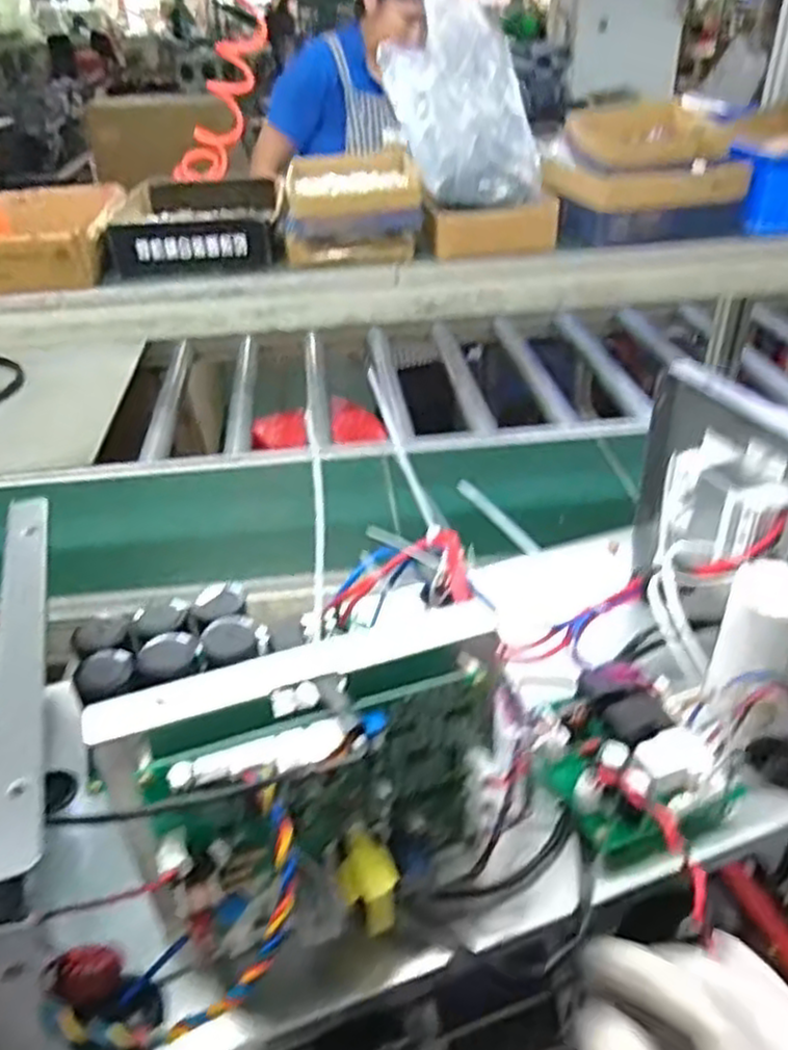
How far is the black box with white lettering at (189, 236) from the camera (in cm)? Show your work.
Edge pixels: (104, 234), (275, 222)
Physical size: about 19.5 cm
Apparent size = sqrt((275 - 104)^2 + (234 - 222)^2) = 171 px
Focal length: about 760 px
Depth = focal length * physical size / apparent size = 760 * 19.5 / 171 = 86.7 cm
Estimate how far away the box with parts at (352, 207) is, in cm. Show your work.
Edge pixels: (282, 200), (423, 200)
Physical size: about 15.9 cm
Apparent size = 423 - 282 = 141 px
Depth = focal length * physical size / apparent size = 760 * 15.9 / 141 = 85.7 cm
